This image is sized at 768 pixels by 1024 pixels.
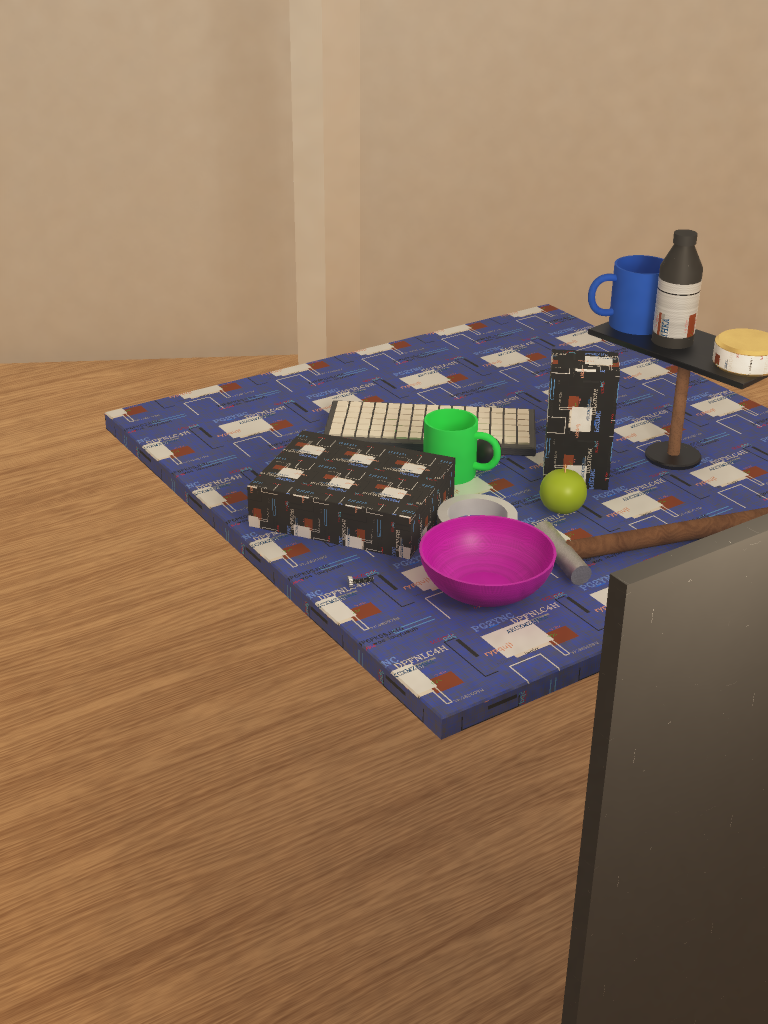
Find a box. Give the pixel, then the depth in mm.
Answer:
(582, 414), 1740 mm

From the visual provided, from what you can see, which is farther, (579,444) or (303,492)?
(579,444)

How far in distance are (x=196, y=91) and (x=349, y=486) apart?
7.496ft

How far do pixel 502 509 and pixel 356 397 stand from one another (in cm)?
42.5

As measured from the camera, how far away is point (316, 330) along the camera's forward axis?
3028mm

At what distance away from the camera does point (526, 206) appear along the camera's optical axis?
3864 mm

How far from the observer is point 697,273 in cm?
173.0

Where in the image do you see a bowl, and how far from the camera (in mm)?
[487, 559], 1613 mm

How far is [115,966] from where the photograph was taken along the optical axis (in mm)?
1991

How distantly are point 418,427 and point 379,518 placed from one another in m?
0.325

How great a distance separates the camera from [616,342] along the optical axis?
1.807 m

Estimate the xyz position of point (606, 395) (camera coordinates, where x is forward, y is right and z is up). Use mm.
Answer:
(1723, 286, 150)

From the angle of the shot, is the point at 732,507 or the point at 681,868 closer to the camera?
the point at 681,868

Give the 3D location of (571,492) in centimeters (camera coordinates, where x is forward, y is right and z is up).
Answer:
(169.9, 23.8, 2.5)

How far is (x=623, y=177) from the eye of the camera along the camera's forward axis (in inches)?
151.56

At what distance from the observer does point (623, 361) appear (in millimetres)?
2171

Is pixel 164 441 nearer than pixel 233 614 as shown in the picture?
Yes

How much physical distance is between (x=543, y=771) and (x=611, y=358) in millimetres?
920

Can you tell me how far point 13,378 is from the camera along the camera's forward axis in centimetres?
384.8
